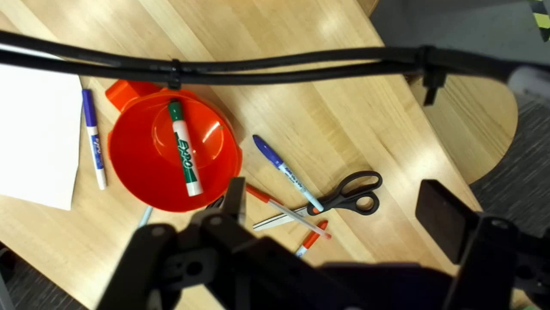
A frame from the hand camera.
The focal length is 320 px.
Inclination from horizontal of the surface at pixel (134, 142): 77°
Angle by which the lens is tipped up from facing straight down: 21°
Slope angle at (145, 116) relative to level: 76°
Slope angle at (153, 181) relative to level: 73°
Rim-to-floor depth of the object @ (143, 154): 0.073 m
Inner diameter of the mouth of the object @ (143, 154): 0.130 m
